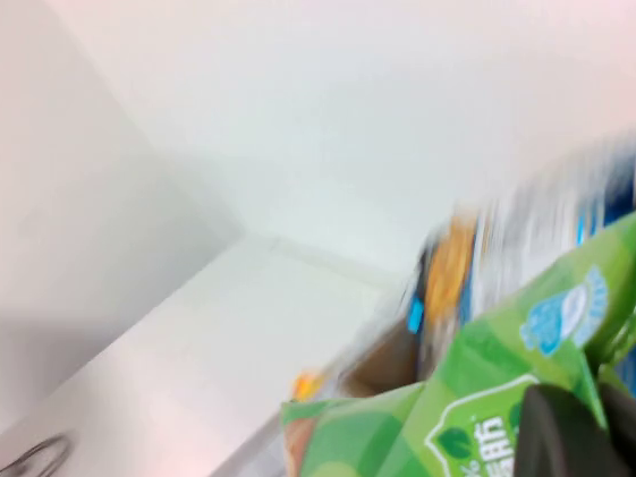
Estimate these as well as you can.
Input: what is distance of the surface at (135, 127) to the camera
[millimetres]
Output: about 1373 mm
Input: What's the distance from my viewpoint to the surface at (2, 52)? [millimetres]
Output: about 1225 mm
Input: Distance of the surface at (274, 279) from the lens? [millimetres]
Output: about 1094 mm
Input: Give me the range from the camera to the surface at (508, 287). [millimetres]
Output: about 379 mm
